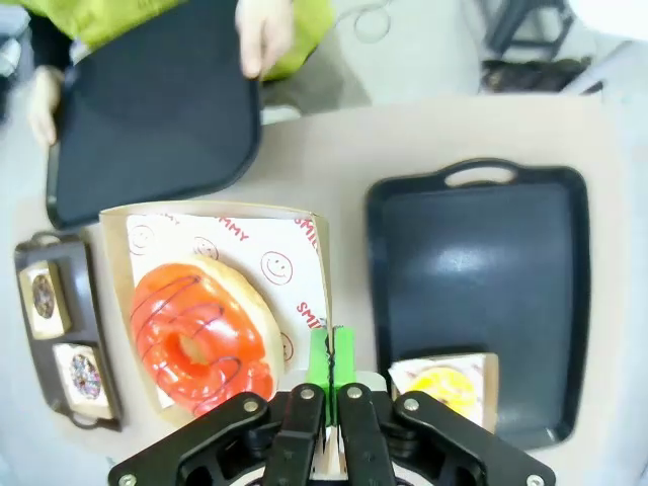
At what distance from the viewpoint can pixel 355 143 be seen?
453 millimetres

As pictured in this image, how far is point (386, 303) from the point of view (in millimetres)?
457

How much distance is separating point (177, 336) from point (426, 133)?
38.8 cm

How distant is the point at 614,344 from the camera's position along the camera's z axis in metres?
0.400

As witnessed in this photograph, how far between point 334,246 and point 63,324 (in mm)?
544

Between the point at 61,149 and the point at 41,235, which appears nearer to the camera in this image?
the point at 61,149

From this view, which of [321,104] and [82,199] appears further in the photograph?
[321,104]

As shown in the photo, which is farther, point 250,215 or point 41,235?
point 41,235

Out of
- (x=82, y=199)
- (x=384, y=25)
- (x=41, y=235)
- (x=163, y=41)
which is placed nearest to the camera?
(x=163, y=41)

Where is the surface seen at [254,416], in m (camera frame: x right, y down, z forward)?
(-0.019, 0.045, 0.091)

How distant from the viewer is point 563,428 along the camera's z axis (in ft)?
1.343

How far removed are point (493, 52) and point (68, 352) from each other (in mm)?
1615

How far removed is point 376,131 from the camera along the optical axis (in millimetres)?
446

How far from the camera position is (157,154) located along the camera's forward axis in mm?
364

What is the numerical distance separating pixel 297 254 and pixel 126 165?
33.5 centimetres

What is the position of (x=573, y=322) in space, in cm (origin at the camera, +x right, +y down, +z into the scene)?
(33.2, 9.5, 40.6)

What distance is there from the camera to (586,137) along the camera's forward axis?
386mm

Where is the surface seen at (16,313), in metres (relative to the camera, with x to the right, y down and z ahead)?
(-0.753, 0.151, 0.656)

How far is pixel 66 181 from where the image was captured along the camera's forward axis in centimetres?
41.2

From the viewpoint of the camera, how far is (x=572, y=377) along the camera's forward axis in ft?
1.332

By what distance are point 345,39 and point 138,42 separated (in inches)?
44.08

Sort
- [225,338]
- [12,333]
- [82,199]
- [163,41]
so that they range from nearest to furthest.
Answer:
[225,338]
[163,41]
[82,199]
[12,333]

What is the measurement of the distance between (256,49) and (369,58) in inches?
44.85
